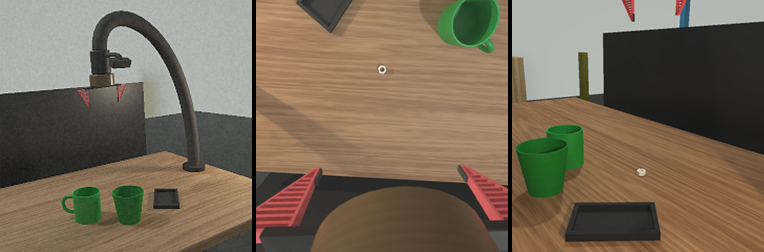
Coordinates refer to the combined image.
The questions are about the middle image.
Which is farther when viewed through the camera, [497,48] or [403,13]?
[497,48]

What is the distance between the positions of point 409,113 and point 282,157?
14.90 inches

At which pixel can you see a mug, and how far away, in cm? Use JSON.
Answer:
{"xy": [469, 24], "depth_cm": 36.1}

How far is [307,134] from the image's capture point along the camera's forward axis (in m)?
0.48

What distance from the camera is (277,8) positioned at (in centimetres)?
35.4

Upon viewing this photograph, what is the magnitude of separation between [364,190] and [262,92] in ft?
1.69

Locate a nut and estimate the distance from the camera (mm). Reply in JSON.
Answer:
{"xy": [380, 71], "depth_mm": 399}

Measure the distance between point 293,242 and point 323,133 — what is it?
0.41m

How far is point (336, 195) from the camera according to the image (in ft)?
2.34

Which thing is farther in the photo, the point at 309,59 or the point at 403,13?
the point at 309,59

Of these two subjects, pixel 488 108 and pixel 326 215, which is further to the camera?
pixel 326 215

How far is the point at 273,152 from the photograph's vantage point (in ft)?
1.66

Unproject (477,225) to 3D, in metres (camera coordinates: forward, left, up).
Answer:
(0.064, -0.034, -0.036)

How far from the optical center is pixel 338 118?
459 mm

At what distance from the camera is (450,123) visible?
46.5 centimetres

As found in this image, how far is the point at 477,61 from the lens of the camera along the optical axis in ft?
1.30

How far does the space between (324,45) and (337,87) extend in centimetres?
9.0

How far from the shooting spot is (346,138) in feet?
1.59

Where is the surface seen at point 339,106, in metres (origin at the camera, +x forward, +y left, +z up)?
(0.445, 0.105, 0.048)
